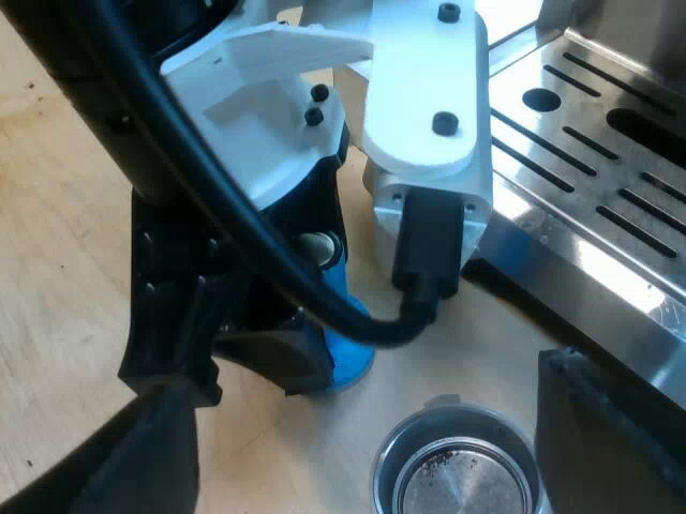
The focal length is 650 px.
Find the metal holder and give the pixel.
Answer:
(460, 487)

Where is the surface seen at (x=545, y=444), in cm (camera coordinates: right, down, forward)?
(3.2, 3.0, 11.1)

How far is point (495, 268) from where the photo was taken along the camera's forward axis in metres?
0.29

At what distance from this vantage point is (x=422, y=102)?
0.498 ft

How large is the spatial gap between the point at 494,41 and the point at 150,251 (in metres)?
0.26

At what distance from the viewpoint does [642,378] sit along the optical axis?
259 mm

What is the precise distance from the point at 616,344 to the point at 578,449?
0.18 meters

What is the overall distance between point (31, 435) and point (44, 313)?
6.4cm

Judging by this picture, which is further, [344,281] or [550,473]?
[344,281]

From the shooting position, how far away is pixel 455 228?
14.9cm

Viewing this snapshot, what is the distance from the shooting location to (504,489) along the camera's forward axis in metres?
0.24

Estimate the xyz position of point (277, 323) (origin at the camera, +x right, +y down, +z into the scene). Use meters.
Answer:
(-0.023, 0.017, 0.198)

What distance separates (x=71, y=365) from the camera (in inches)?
11.70

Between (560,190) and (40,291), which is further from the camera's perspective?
(40,291)

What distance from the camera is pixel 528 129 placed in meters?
0.31

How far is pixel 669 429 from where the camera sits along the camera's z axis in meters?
0.08

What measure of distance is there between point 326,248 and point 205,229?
67 mm

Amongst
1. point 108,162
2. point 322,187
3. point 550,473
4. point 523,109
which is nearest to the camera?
point 550,473
